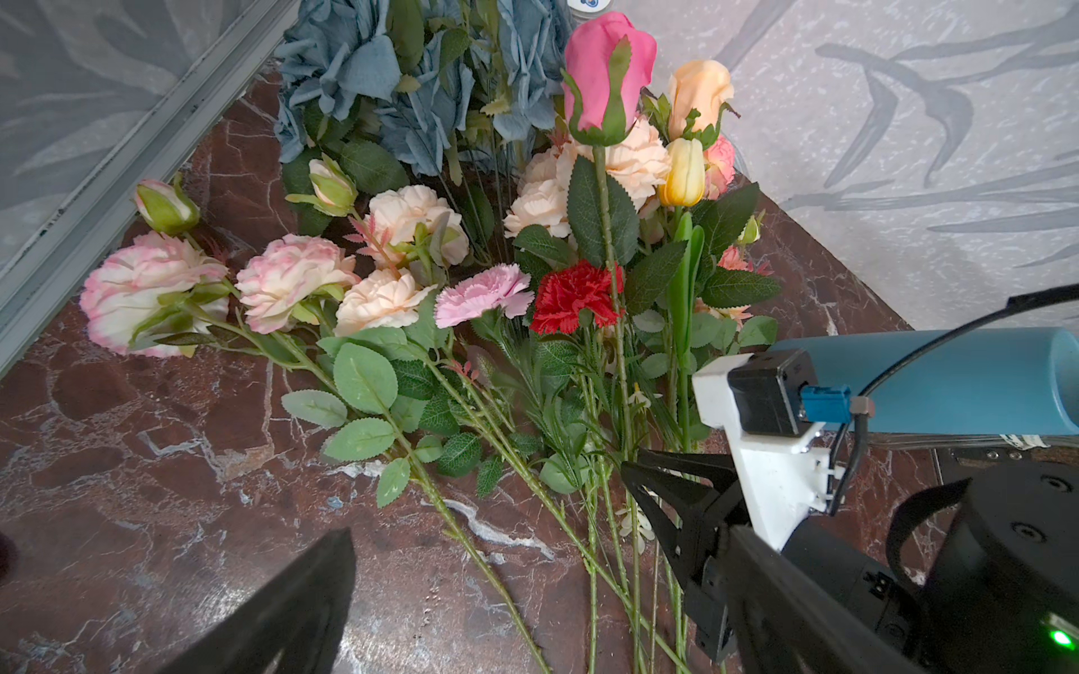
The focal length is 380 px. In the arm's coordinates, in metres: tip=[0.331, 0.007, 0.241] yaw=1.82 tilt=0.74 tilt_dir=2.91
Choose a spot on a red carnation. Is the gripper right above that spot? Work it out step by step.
Red carnation: at (575, 288)
Where the gripper would land: (431, 455)
Error right in the image ≈ 0.073 m
Error up in the image ≈ 0.102 m
Image right, in the arm's axes = (cos(yaw), sin(yaw)) = (cos(1.82), sin(1.82)) = (-0.247, 0.969)
Image up, in the arm's axes = (-sin(yaw), cos(yaw)) = (-0.969, -0.247)
Move = error right * image right + error up * image up = 0.073 * (-0.247, 0.969) + 0.102 * (-0.969, -0.247) = (-0.117, 0.046) m
New position = tip + move = (0.331, 0.007) + (-0.117, 0.046) = (0.214, 0.053) m
Distance to move = sqrt((-0.117)^2 + 0.046^2) = 0.126 m
Lined up (within 0.02 m)? 0.126 >= 0.02, so no
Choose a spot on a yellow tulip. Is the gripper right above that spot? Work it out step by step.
Yellow tulip: at (683, 188)
Where the gripper would land: (431, 455)
Error right in the image ≈ 0.153 m
Error up in the image ≈ 0.176 m
Image right, in the arm's axes = (cos(yaw), sin(yaw)) = (cos(1.82), sin(1.82)) = (-0.247, 0.969)
Image up, in the arm's axes = (-sin(yaw), cos(yaw)) = (-0.969, -0.247)
Move = error right * image right + error up * image up = 0.153 * (-0.247, 0.969) + 0.176 * (-0.969, -0.247) = (-0.208, 0.105) m
New position = tip + move = (0.331, 0.007) + (-0.208, 0.105) = (0.123, 0.112) m
Distance to move = sqrt((-0.208)^2 + 0.105^2) = 0.233 m
Lined up (within 0.02 m)? 0.233 >= 0.02, so no
